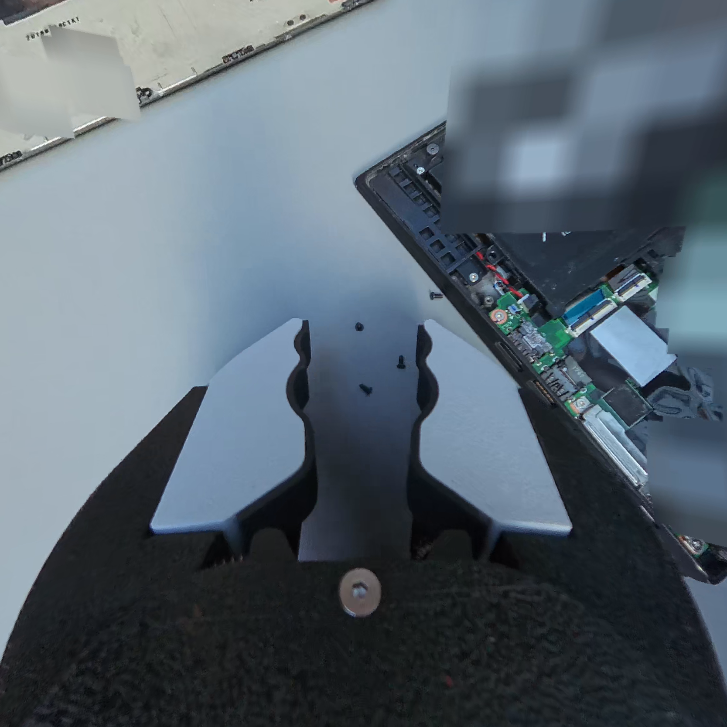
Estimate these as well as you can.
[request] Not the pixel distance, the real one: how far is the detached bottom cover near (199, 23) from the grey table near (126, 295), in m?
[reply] 0.175 m
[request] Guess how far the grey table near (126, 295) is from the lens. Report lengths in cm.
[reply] 17.0 cm
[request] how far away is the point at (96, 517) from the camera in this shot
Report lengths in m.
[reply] 0.063 m
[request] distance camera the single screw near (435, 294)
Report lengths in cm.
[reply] 16.2 cm
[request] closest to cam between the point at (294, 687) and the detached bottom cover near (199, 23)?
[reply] the point at (294, 687)
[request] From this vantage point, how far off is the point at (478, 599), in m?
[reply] 0.049 m
